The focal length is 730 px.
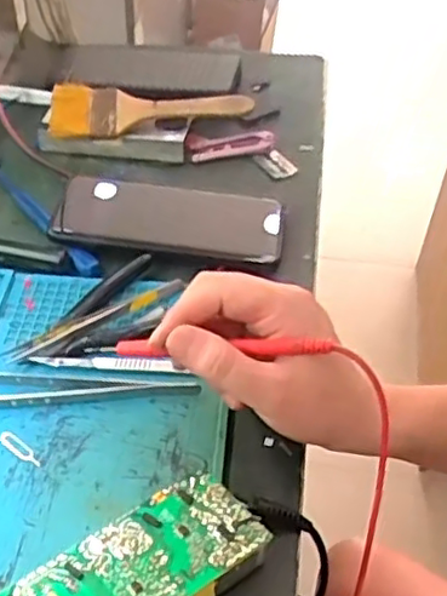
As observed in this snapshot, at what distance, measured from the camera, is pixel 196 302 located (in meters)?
0.383

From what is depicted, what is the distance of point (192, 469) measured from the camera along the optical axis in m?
0.401

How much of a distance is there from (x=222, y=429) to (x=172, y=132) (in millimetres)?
295

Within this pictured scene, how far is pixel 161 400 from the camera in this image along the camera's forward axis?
434 mm

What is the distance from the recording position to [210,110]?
629 millimetres

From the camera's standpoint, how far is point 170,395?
0.436 meters

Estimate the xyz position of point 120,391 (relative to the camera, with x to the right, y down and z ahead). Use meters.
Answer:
(-0.062, 0.057, 0.434)

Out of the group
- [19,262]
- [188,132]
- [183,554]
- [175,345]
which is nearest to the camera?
[183,554]

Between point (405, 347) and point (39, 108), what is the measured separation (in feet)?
4.447

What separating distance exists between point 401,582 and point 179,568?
0.343m

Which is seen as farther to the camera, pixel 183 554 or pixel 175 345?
pixel 175 345

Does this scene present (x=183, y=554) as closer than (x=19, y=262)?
Yes

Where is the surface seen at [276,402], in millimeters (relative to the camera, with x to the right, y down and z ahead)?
(27, 54, 373)

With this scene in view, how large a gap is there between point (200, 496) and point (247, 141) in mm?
359

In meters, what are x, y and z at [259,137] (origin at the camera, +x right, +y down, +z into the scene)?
(0.028, -0.127, 0.640)

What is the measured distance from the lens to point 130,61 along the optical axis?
0.770 metres

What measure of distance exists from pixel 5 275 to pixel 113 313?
9.2 cm

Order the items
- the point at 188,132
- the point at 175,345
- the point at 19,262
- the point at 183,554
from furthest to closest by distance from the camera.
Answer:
1. the point at 188,132
2. the point at 19,262
3. the point at 175,345
4. the point at 183,554

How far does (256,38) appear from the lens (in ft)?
8.826

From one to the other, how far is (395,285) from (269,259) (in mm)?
1288

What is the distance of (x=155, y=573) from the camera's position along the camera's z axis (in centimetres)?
32.5

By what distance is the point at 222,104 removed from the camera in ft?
2.063
